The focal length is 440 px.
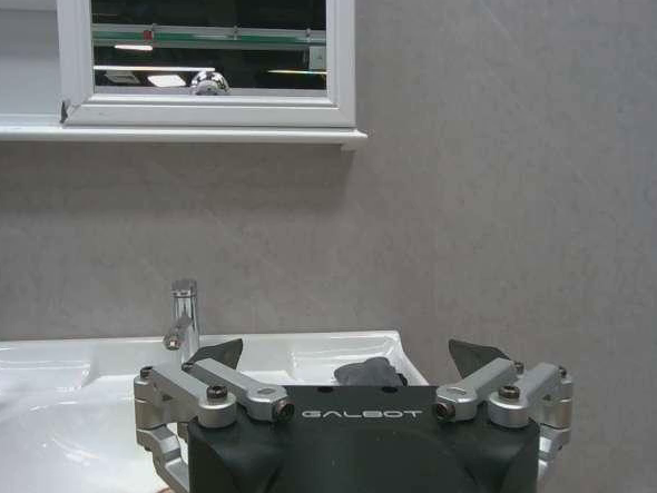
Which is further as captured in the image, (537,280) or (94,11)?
(537,280)

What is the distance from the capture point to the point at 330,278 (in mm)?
861

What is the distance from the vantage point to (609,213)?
0.911 metres

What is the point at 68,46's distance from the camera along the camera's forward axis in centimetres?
67.5

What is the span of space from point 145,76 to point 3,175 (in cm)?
33.1

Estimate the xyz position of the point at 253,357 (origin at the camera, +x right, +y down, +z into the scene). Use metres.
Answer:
(-0.145, 0.215, 0.831)

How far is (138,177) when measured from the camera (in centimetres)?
80.6

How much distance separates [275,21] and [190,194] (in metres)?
0.342

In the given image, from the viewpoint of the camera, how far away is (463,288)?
2.929 ft

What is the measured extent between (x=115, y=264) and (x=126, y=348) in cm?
16.1

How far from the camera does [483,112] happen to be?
865mm

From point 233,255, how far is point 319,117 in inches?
12.15

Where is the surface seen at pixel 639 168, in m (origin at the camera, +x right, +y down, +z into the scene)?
(0.656, -0.164, 0.909)

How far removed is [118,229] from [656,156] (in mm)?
1103

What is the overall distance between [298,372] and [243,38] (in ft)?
1.976

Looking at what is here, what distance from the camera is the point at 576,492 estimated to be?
95.8cm

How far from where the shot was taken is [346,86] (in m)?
0.723

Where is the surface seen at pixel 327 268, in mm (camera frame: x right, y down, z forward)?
(-1, 44, 859)

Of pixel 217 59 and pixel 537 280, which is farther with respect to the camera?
pixel 537 280

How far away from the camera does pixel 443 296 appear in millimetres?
890
